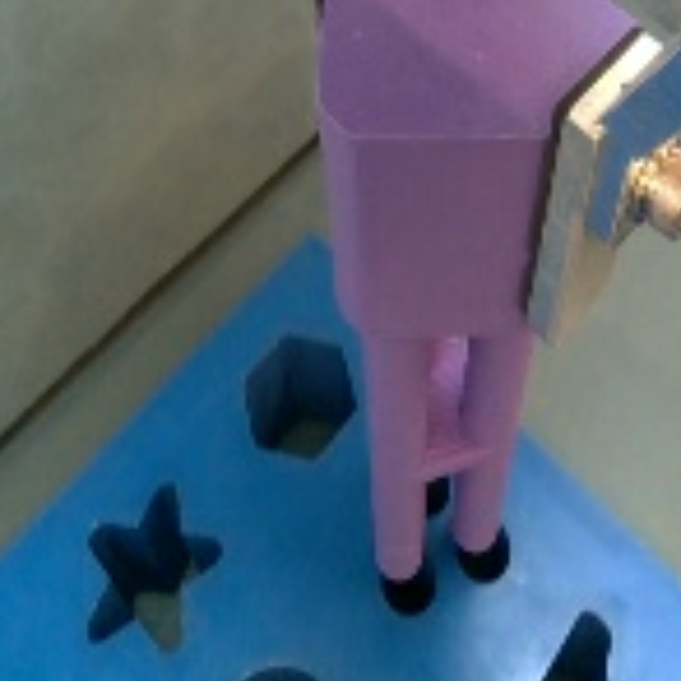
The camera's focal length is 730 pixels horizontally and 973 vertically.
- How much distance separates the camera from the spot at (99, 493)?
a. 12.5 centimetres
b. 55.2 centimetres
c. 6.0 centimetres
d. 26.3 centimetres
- d.
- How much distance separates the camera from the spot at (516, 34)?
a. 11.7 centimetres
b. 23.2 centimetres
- a.
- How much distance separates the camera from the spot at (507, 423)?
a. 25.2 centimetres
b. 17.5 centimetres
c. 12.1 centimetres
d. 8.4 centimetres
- b.
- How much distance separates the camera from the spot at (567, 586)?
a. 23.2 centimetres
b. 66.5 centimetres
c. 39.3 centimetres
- a.
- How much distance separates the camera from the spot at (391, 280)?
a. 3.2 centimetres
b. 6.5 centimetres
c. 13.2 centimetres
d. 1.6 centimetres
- c.
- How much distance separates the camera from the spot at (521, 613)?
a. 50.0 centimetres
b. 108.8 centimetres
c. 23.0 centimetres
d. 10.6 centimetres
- c.
